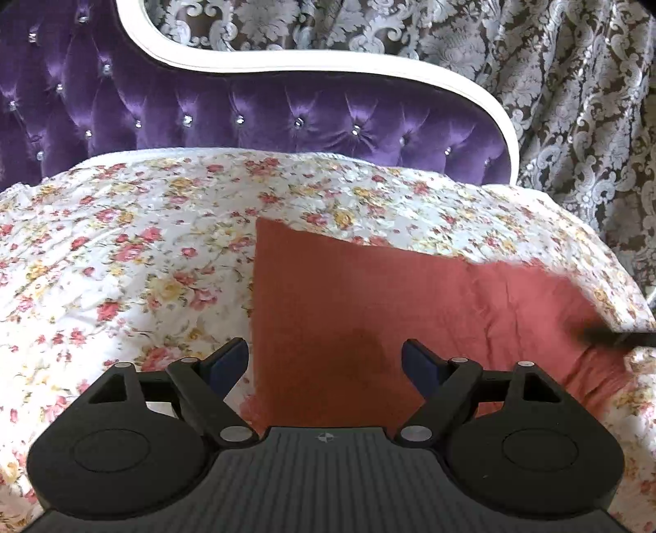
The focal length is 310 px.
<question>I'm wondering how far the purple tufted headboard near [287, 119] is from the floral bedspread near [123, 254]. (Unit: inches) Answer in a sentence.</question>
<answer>They're about 13.5 in apart.</answer>
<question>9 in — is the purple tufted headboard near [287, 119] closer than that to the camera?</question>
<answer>Nope</answer>
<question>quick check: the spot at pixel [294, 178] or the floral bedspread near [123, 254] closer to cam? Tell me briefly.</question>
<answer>Should be the floral bedspread near [123, 254].</answer>
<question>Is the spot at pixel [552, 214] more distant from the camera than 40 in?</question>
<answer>Nope</answer>
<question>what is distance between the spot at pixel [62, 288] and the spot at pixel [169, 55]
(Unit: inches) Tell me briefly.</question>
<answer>Roughly 16.9 in in a straight line.</answer>
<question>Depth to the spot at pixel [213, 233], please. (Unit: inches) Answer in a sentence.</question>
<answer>The camera is 11.4 in from the spot at pixel [213, 233].</answer>
